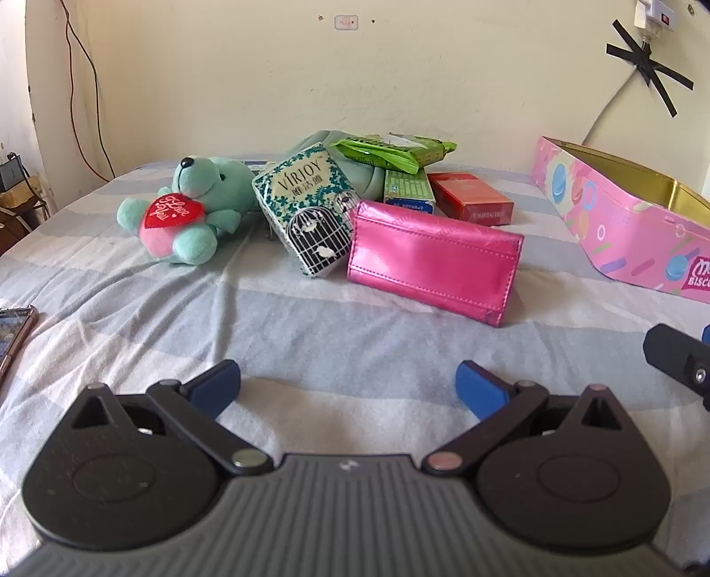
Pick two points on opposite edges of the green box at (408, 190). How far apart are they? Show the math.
Physical span ~ 4.0 cm
Edges: (383, 188), (432, 192)
Span in the image = sqrt((432 - 383)**2 + (192 - 188)**2) = 49 px
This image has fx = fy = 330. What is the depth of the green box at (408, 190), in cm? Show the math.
Depth = focal length * physical span / span in the image = 330 * 4.0 / 49 = 26.9 cm
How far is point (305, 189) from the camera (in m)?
0.207
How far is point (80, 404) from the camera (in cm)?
6.6
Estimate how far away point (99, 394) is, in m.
0.072
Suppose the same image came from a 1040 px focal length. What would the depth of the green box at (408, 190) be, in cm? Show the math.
Depth = focal length * physical span / span in the image = 1040 * 4.0 / 49 = 84.9 cm
